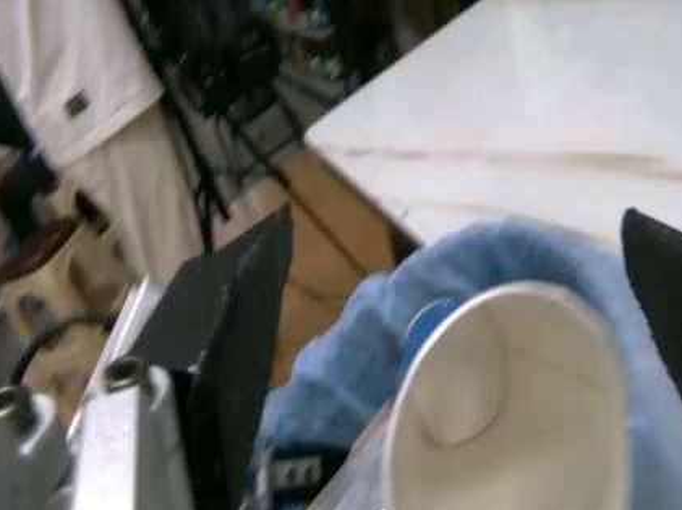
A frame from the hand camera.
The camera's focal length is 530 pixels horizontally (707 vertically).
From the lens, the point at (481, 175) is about 0.561 metres away.
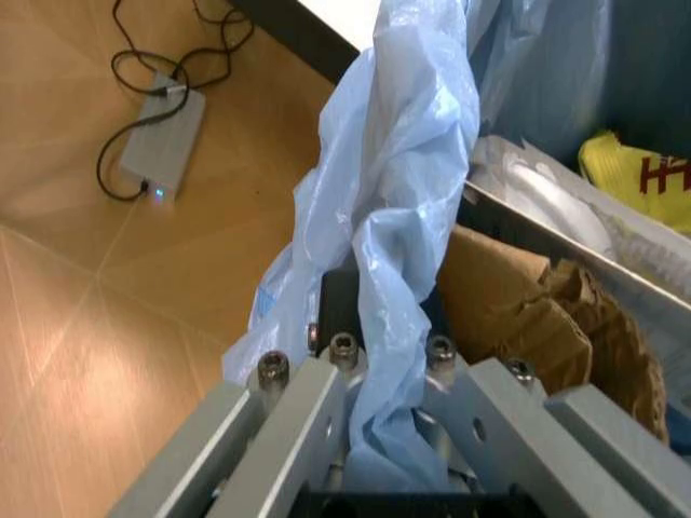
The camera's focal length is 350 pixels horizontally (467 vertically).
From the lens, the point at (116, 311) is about 0.804 metres away.
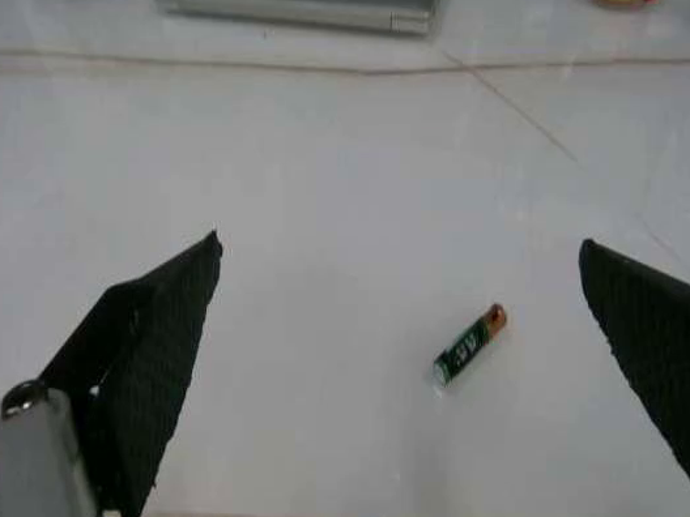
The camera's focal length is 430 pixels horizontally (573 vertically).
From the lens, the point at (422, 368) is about 0.206 metres away.
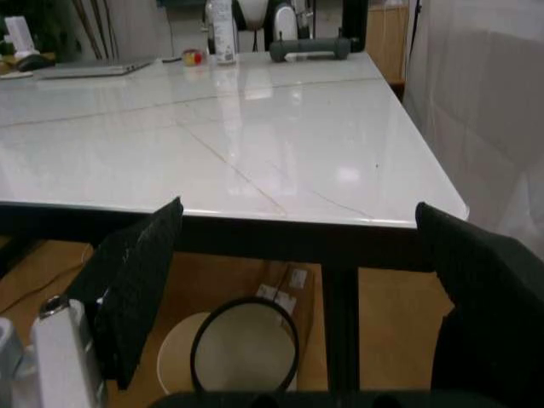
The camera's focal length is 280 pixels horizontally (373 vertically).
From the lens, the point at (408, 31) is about 2.003 metres away.
